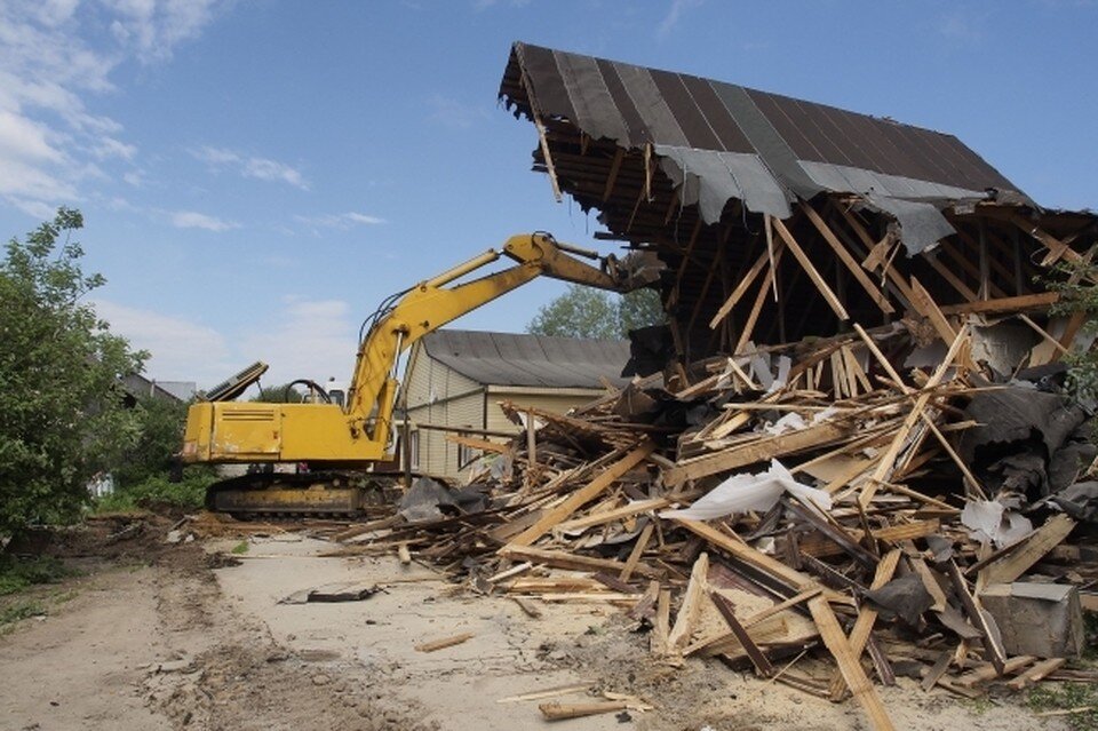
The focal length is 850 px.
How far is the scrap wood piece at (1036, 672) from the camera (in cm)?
512.1
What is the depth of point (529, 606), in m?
7.498
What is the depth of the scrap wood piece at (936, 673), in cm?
524.2
